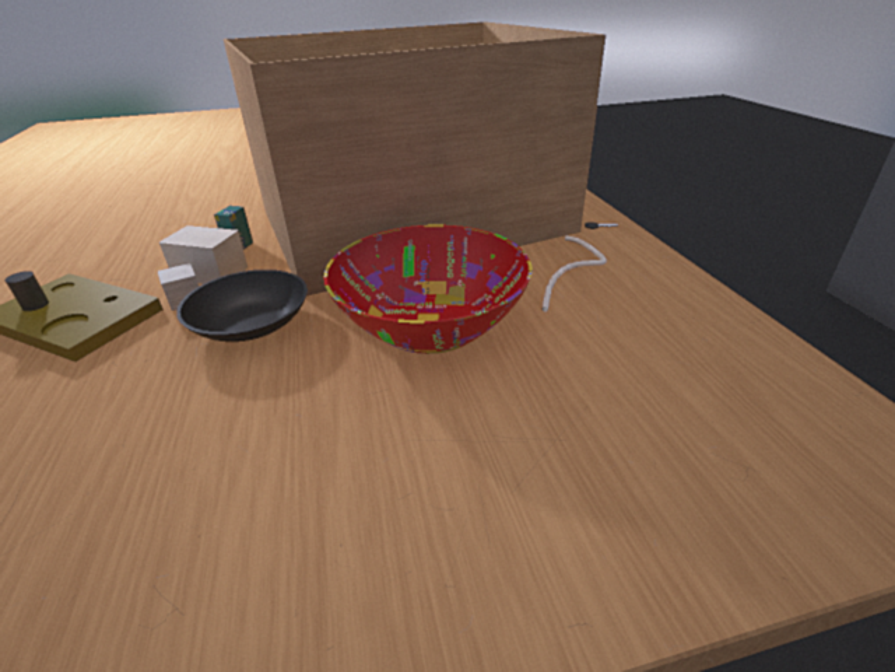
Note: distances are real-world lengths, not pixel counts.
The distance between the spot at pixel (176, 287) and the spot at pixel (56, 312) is 11.8 cm.
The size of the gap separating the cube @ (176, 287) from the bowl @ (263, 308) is 1.8 cm.
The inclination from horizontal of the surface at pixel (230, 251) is 90 deg.
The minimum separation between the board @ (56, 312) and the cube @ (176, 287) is 0.7 cm.
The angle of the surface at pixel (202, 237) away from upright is 90 deg.
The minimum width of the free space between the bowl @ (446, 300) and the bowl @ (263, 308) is 3.8 cm.
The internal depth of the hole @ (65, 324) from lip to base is 0.5 cm.
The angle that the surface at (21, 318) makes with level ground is 1 deg.
